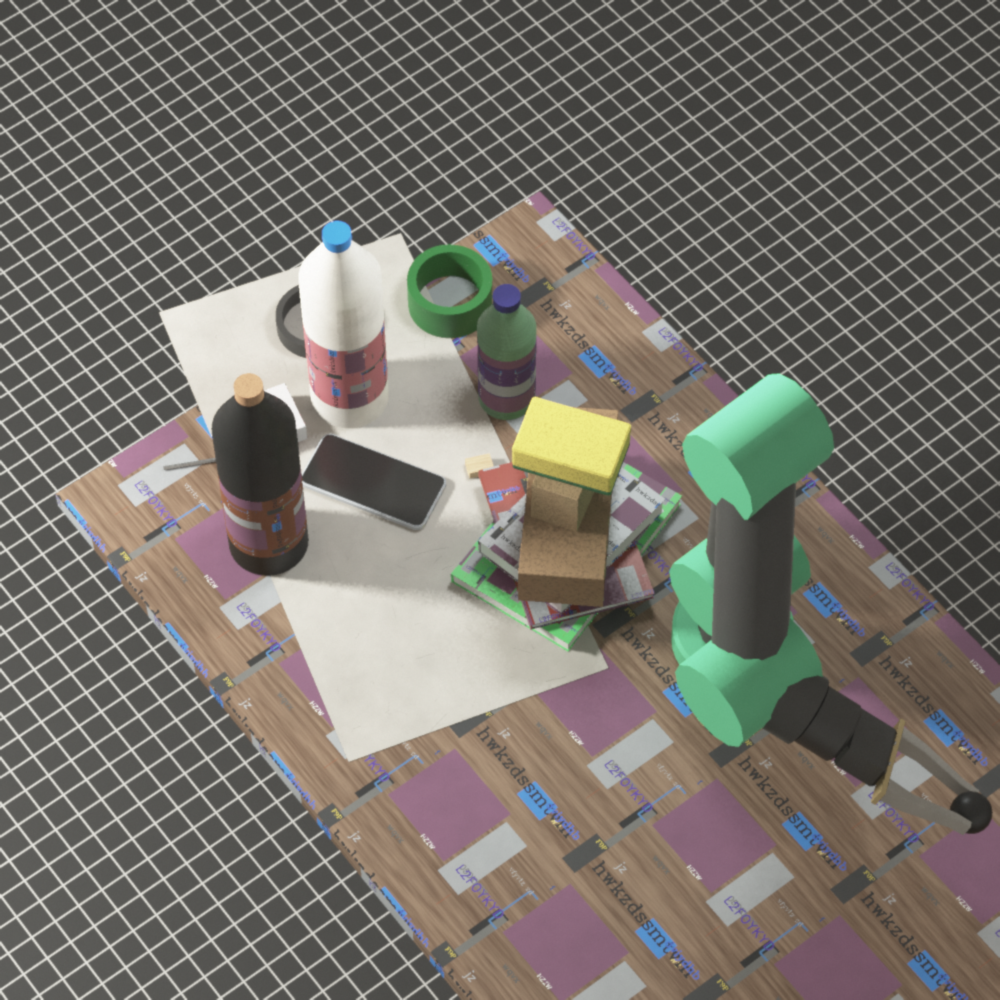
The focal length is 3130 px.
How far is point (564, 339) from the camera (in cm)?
356.9
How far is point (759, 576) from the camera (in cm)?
303.2
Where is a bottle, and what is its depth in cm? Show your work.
Position in the image: (506, 355)
Endpoints: (477, 352), (535, 352)
Apparent size = 535 − 477 = 58 px
True size ≈ 6.3 cm
Distance from the camera = focal length × true size ÷ apparent size = 3130 × 6.3 ÷ 58 = 340.0 cm
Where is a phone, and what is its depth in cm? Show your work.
Position in the image: (373, 481)
Endpoints: (311, 457), (435, 505)
Apparent size = √((435 − 311)² + (505 − 457)²) = 133 px
True size ≈ 15.1 cm
Distance from the camera = focal length × true size ÷ apparent size = 3130 × 15.1 ÷ 133 = 355.4 cm
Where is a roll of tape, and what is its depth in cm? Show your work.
Position in the image: (447, 267)
Endpoints: (450, 244), (450, 338)
Apparent size = 338 − 244 = 94 px
True size ≈ 10.9 cm
Distance from the camera = focal length × true size ÷ apparent size = 3130 × 10.9 ÷ 94 = 362.9 cm
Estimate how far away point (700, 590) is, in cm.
320.7
